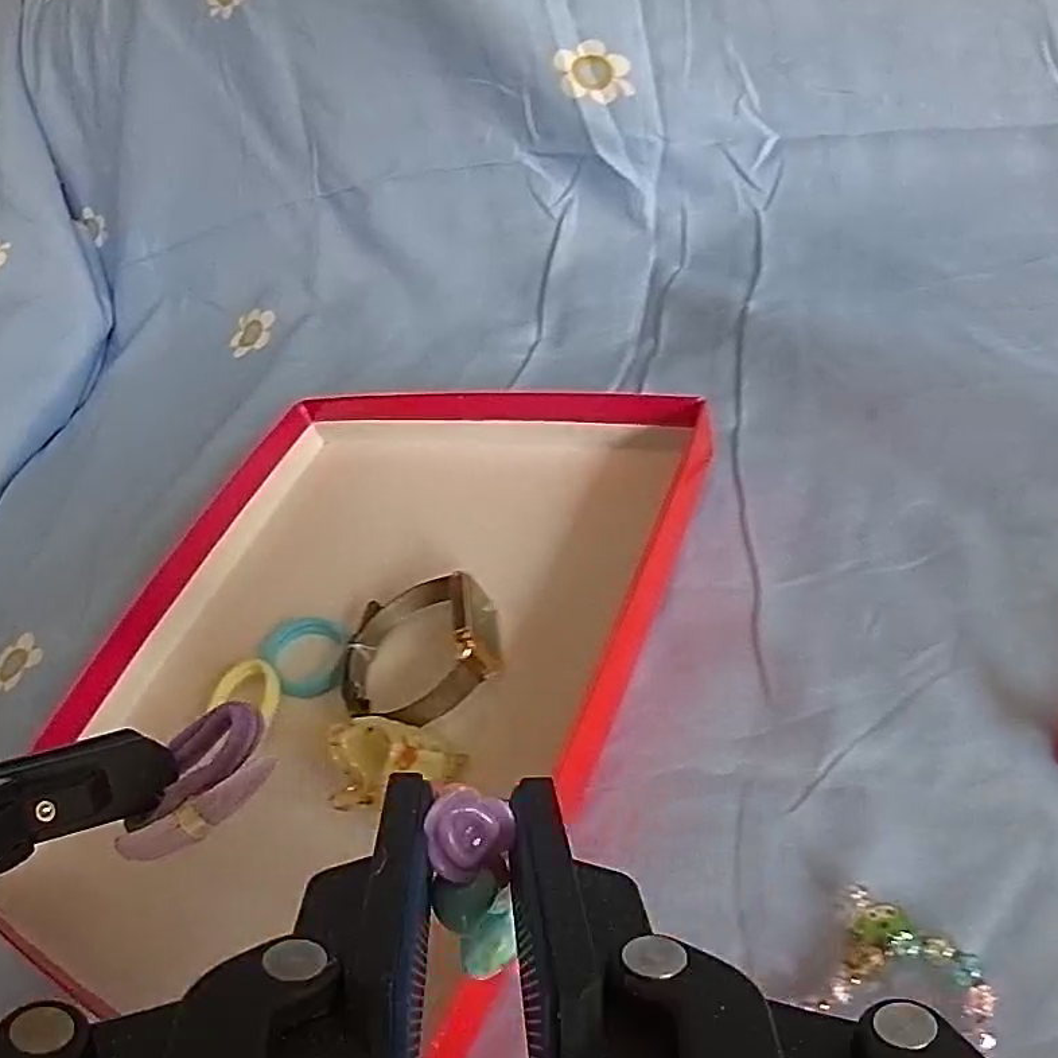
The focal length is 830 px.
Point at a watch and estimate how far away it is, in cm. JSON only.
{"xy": [455, 592], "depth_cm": 28.6}
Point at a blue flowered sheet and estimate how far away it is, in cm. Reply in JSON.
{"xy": [1046, 150], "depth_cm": 31.9}
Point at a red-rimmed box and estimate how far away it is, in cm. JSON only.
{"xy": [552, 496], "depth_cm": 33.6}
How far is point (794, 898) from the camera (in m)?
0.191
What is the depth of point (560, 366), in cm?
44.5
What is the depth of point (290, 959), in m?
0.074
